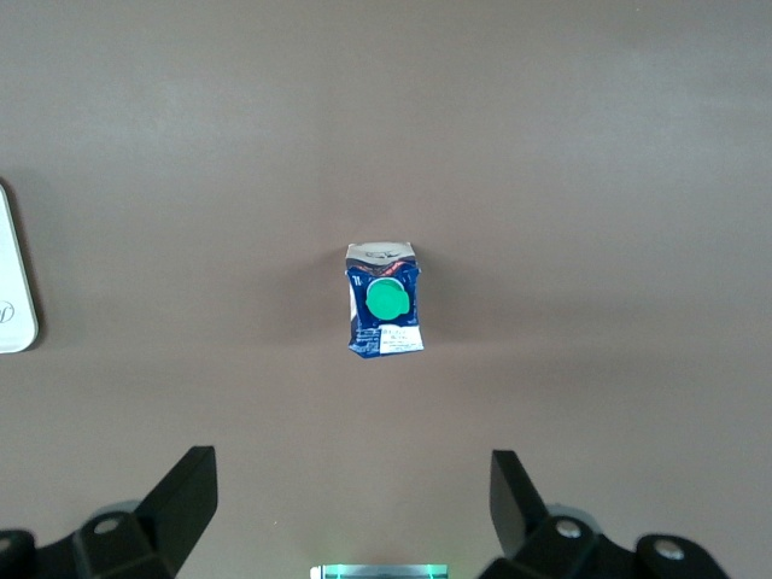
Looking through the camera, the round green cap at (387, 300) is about 15 in away.
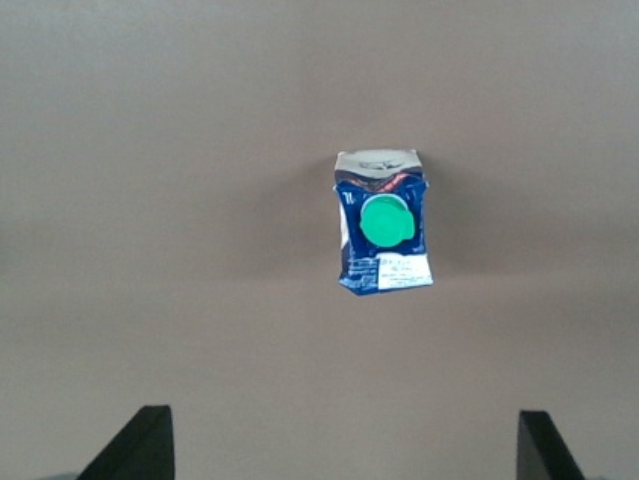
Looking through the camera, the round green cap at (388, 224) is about 15 in away.
